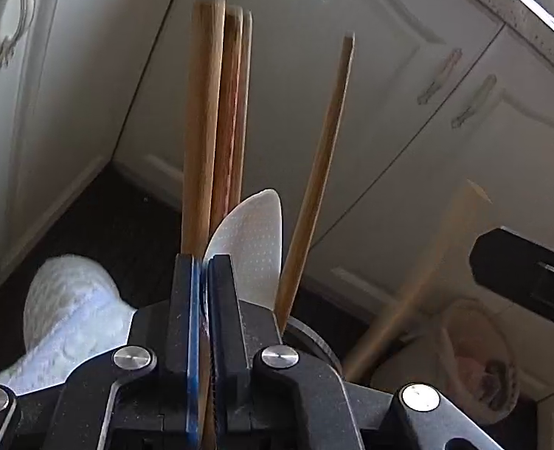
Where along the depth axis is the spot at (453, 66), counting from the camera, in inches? 24.6 in
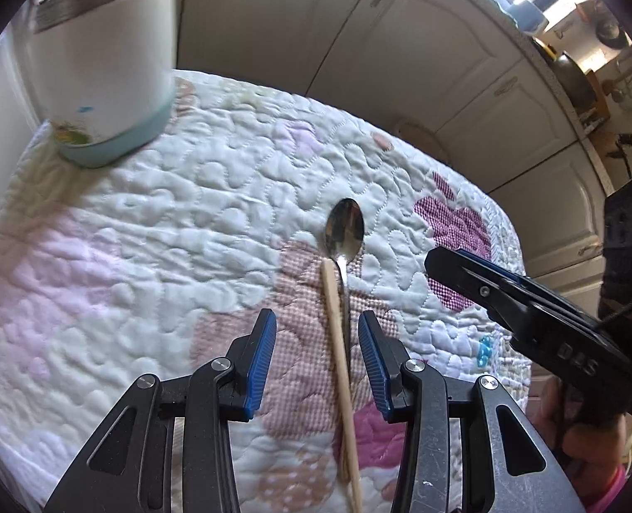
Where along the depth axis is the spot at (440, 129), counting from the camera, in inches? 29.3 in
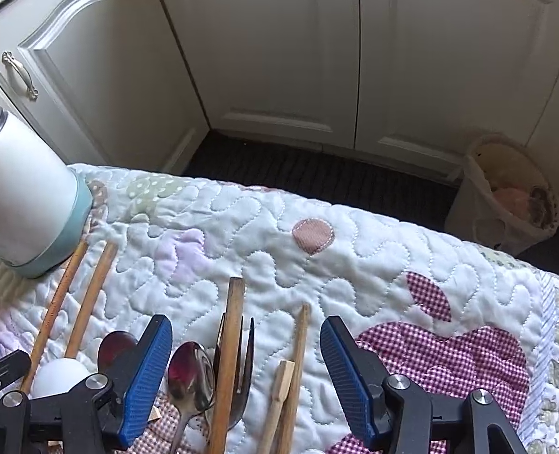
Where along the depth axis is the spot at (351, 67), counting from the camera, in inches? 24.1 in
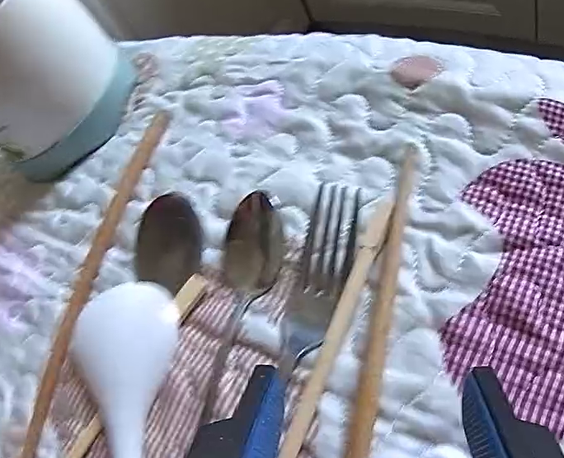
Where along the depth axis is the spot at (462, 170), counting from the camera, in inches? 7.8 in
